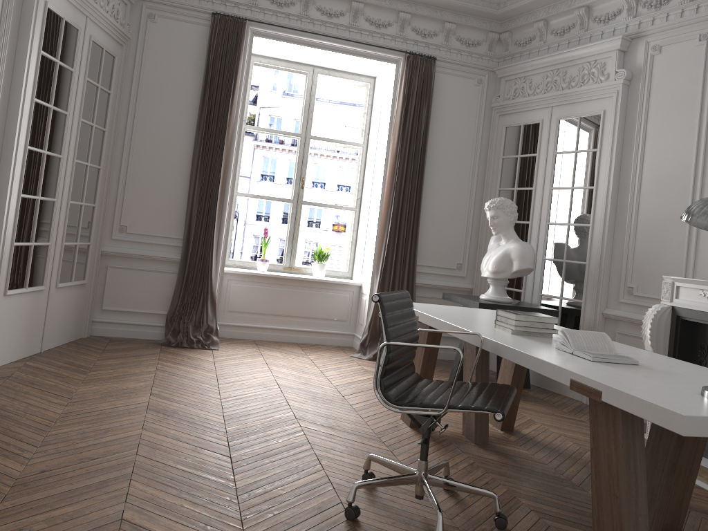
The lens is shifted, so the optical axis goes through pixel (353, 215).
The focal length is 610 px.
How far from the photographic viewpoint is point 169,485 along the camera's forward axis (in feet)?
8.58

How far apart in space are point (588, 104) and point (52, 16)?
442cm

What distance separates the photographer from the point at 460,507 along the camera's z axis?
2.74 metres

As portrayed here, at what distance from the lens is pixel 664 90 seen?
4.95 meters

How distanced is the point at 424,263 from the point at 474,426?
2.82 metres

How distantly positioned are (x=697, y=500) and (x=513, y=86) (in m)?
4.22

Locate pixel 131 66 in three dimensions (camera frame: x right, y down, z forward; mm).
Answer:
(-2068, -1388, 5685)

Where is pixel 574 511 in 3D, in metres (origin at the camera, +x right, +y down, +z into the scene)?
(1.02, 1.37, 2.84)

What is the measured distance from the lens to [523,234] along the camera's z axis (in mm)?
5978

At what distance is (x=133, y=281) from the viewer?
5.66 metres

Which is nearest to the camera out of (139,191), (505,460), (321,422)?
(505,460)

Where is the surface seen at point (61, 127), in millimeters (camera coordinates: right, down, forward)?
(-2206, -665, 4604)

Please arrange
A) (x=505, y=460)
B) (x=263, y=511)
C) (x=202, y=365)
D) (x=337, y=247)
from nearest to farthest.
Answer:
(x=263, y=511), (x=505, y=460), (x=202, y=365), (x=337, y=247)

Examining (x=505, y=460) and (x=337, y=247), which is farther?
(x=337, y=247)

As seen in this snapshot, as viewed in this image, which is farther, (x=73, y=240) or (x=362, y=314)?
(x=362, y=314)

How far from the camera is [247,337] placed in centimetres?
626

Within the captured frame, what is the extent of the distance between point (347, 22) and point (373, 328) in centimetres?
311

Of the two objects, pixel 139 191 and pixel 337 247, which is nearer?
pixel 139 191

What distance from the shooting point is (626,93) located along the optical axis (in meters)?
5.22

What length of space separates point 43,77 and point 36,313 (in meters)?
1.73

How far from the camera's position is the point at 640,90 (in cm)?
511

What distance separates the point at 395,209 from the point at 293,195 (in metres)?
1.22

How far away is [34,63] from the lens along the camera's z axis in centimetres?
415
